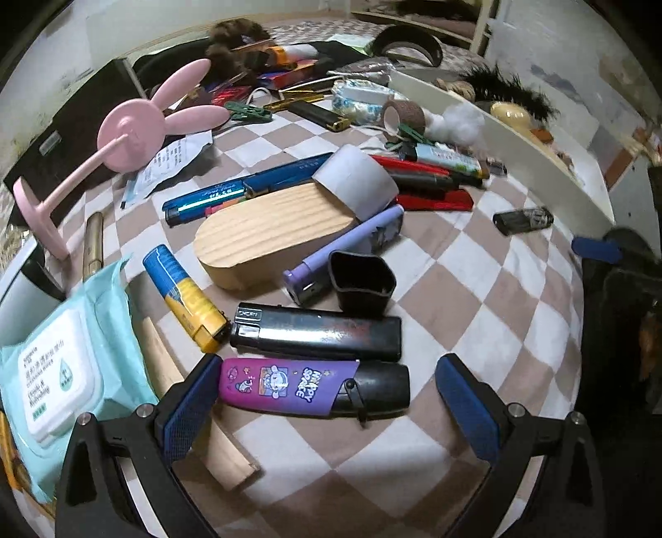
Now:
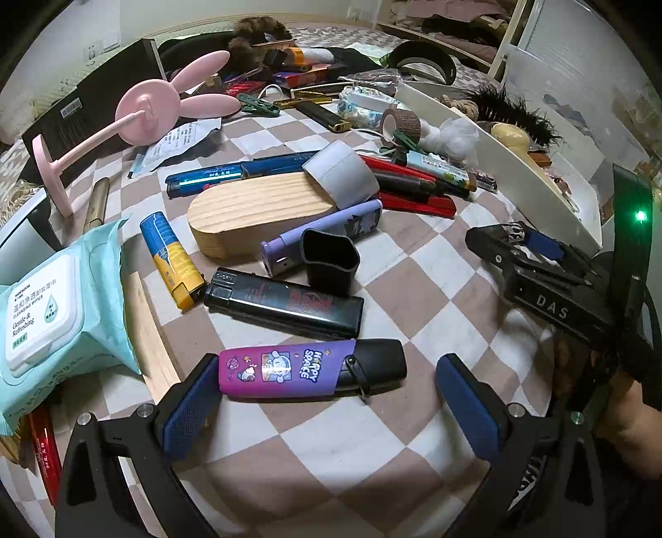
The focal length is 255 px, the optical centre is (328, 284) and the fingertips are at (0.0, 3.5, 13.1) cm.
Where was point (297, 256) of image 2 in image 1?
[324, 280]
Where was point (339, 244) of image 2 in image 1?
[372, 266]
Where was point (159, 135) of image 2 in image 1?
[148, 158]
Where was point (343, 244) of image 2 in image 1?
[376, 265]
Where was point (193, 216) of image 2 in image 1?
[201, 249]
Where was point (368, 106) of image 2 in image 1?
[365, 100]
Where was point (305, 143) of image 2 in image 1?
[306, 148]
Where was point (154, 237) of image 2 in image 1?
[162, 275]
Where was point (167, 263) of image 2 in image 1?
[181, 304]
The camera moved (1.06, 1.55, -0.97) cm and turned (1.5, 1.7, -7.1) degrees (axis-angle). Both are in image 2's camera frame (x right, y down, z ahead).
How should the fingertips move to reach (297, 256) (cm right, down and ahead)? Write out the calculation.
Match in image 1: (324, 280)
Lens distortion: small
Corrected for the turn = (324, 280) rotated by (-1.5, -1.7, 7.1) degrees = (317, 286)
Parallax in y = 286 − 256 = 30 px
Pixels from centre = 286 − 284 = 2 px
Depth = (focal length × move down − pixels from centre × move ahead) / parallax = (255 × 1.55 − 2 × (-0.97)) / 30 = (395.25 − (-1.94)) / 30 = 397.19 / 30 = 13.2 cm
Right of the camera = (x − centre x) × depth / focal length = (297 − 328) × 13.2 / 255 = -1.6 cm
Down from the camera = (y − centre y) × depth / focal length = (256 − 284) × 13.2 / 255 = -1.4 cm
From the fingertips = (right, down, depth) − fingertips = (-1.6, -1.4, 13.2) − (0.0, 3.5, 13.1) = (-1.6, -4.9, 0.1) cm
Between the fingers? no
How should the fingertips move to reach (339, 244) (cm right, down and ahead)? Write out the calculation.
Match in image 1: (372, 266)
Lens distortion: small
Corrected for the turn = (372, 266) rotated by (-1.5, -1.7, 7.1) degrees = (366, 278)
Parallax in y = 278 − 244 = 34 px
Pixels from centre = 278 − 284 = -6 px
Depth = (focal length × move down − pixels from centre × move ahead) / parallax = (255 × 1.55 − (-6) × (-0.97)) / 34 = (395.25 − 5.82) / 34 = 389.43 / 34 = 11.5 cm
Right of the camera = (x − centre x) × depth / focal length = (339 − 328) × 11.5 / 255 = 0.5 cm
Down from the camera = (y − centre y) × depth / focal length = (244 − 284) × 11.5 / 255 = -1.8 cm
From the fingertips = (right, down, depth) − fingertips = (0.5, -1.8, 11.5) − (0.0, 3.5, 13.1) = (0.5, -5.3, -1.6) cm
Between the fingers? no
